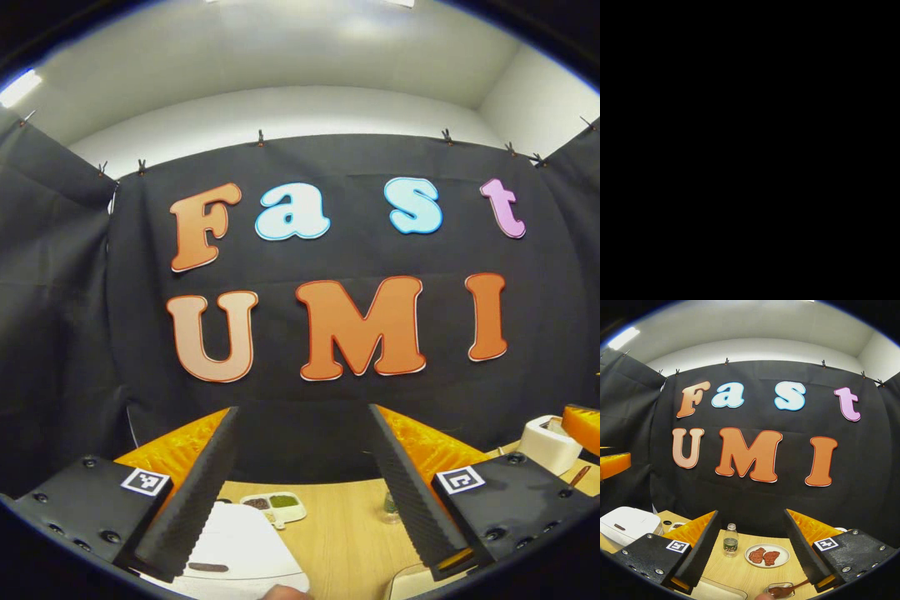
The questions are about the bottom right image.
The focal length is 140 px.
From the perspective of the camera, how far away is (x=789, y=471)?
2.267 ft

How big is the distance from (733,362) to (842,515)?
142.7 centimetres

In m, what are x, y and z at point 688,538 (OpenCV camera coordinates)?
(-0.048, 0.079, 0.076)

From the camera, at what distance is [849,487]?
0.596 metres

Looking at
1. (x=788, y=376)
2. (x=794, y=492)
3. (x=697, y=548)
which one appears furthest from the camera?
(x=788, y=376)

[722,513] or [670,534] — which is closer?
[670,534]

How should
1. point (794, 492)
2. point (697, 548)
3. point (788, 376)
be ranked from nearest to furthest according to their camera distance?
point (697, 548), point (794, 492), point (788, 376)

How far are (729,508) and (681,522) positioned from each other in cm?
33.7

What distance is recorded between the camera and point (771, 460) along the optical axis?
718 millimetres

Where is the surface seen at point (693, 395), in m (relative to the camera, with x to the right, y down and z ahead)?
(-0.412, -0.450, 0.841)

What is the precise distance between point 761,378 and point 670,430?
78.7 centimetres

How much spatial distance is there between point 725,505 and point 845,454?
78.7 centimetres

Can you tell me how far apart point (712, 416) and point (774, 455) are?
0.469 metres

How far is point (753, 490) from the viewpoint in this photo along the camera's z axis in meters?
0.716

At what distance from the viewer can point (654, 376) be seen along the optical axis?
31.00 inches

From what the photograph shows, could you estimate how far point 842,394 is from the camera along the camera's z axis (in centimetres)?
68.1

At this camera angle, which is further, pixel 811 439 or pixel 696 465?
pixel 696 465

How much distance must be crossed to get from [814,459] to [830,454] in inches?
4.08

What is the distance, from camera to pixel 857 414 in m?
0.646

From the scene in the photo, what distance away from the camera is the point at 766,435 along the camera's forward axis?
0.740 m

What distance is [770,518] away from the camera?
671 millimetres

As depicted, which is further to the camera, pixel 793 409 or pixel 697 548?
pixel 793 409

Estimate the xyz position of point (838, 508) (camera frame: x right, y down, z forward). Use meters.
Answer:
(0.518, 0.386, 0.591)
